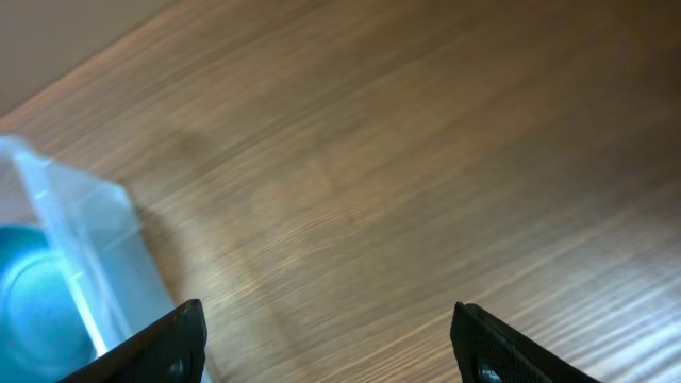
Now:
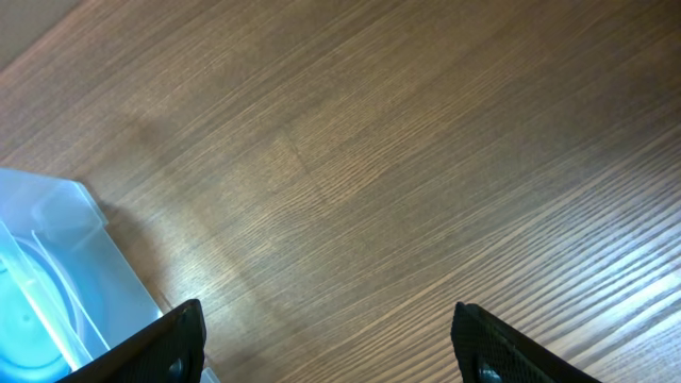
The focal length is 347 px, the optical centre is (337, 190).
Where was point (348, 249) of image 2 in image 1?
[371, 269]
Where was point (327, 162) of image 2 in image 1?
[356, 185]
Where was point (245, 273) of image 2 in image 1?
[267, 285]
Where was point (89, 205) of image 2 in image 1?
[127, 207]
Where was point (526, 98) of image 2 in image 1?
[546, 141]
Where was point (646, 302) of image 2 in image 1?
[660, 345]
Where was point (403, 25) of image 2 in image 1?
[436, 67]
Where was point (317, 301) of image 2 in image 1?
[336, 318]
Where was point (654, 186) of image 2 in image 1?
[667, 233]
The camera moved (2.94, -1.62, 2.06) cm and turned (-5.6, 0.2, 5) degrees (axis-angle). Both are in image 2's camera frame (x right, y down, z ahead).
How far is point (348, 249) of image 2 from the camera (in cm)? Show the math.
Match in image 1: (371, 269)
Lens distortion: small
With the camera's turn undone = (371, 269) rotated by (5.6, -0.2, -5) degrees = (374, 231)
Shift in x = 374 − 348 = 26 px
Pixels from centre = 374 − 337 = 37 px
Depth = (focal length × move right − pixels from centre × move ahead) / shift = (347 × 2.94 − 37 × 2.06) / 26 = (1020.18 − 76.22) / 26 = 943.96 / 26 = 36.3 cm
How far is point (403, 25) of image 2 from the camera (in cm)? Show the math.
Match in image 1: (436, 67)
Lens distortion: small
With the camera's turn undone = (436, 67) rotated by (5.6, -0.2, -5) degrees = (426, 19)
Shift in x = 426 − 403 = 23 px
Pixels from centre = 426 − 337 = 89 px
Depth = (focal length × move right − pixels from centre × move ahead) / shift = (347 × 2.94 − 89 × 2.06) / 23 = (1020.18 − 183.34) / 23 = 836.84 / 23 = 36.4 cm
